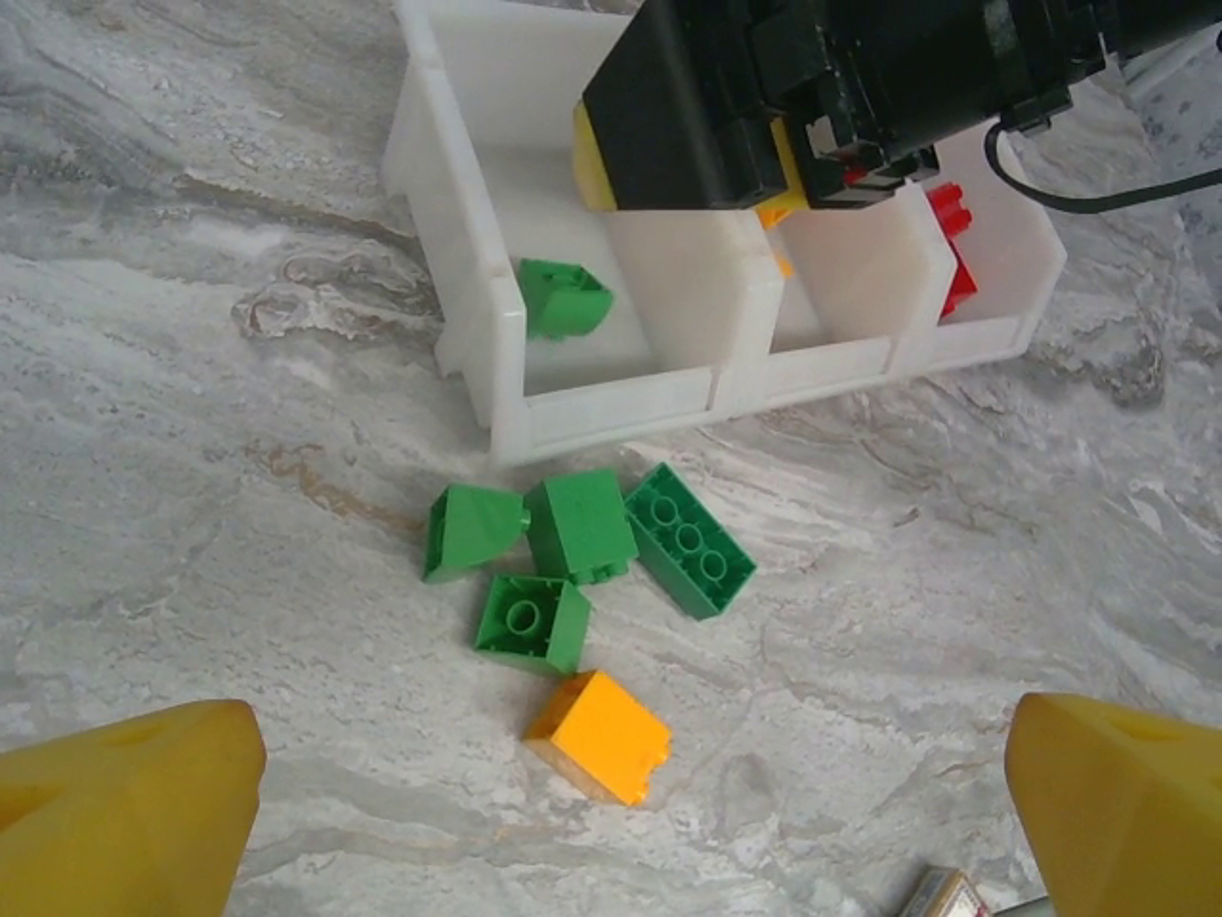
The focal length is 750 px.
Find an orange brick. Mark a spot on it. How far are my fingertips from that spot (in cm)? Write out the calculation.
Where the fingertips would meet: at (630, 741), depth ≈ 9.3 cm
Orange brick: at (596, 734), depth ≈ 26.9 cm
Ahead = object depth − fingertip depth = 26.9 − 9.3 = 17.6 cm
Right of the fingertips ≈ -1.0 cm
Down from the fingertips ≈ 6.4 cm
Straight-line distance = √(ahead² + right² + down²) = √(17.6² + (-1.0)² + 6.4²) = 18.8 cm
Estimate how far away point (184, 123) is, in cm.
31.0
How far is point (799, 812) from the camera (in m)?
0.328
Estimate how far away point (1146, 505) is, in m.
0.528
